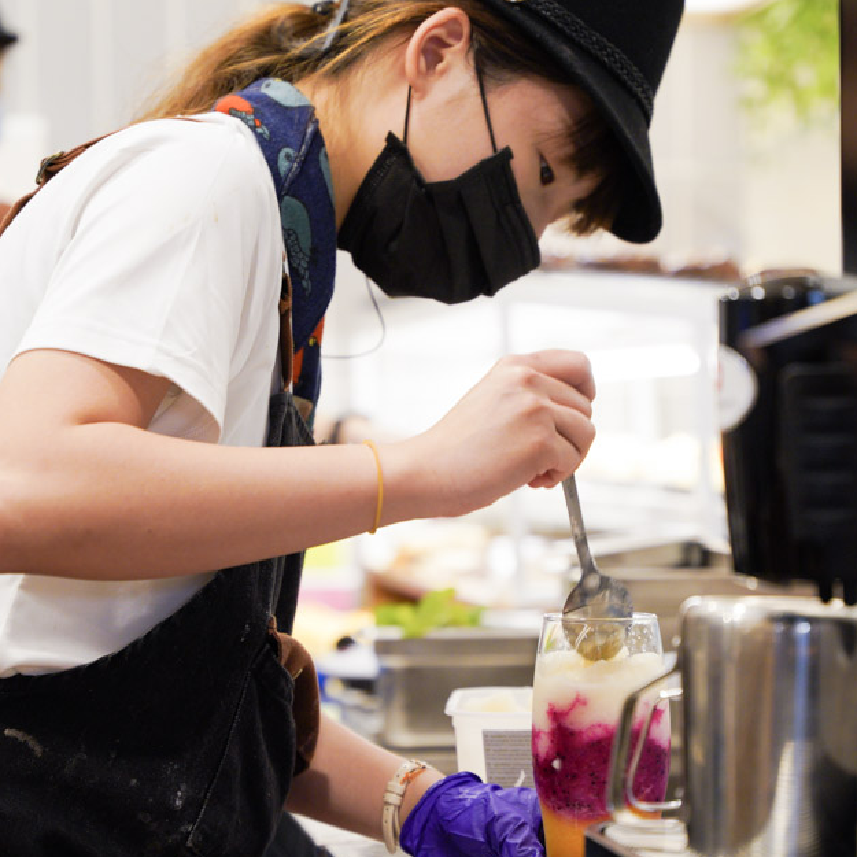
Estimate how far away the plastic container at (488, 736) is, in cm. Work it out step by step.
Edges: (504, 686), (504, 786)
True size ≈ 9.4 cm
Size in pixels = 786 - 686 = 100 px
Focal length ≈ 1530 px
Distance from the camera = focal length · true size / size in pixels = 1530 · 9.4 / 100 = 143.8 cm
